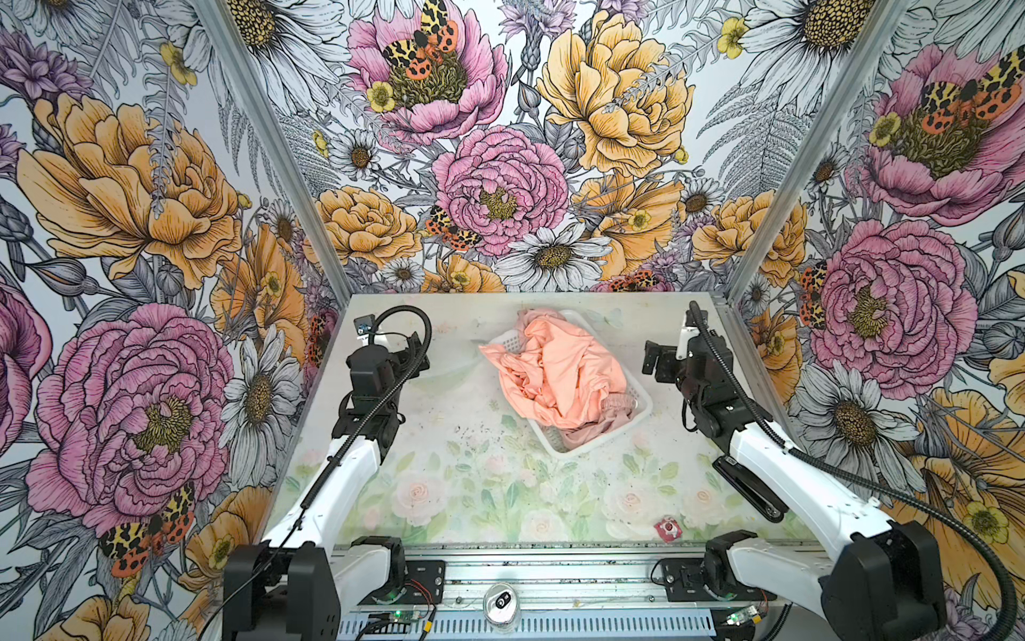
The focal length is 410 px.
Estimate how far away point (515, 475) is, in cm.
88.9
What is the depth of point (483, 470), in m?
0.897
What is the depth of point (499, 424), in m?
0.967
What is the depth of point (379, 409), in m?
0.562
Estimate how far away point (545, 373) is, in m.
0.915
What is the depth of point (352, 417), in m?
0.616
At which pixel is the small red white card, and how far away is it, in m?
(668, 529), 0.765 m
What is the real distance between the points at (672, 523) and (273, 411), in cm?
88.0
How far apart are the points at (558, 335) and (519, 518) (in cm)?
40.0
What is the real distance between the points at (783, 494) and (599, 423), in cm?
37.0
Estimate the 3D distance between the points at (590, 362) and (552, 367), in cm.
8.7
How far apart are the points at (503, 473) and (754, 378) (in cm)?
70.2
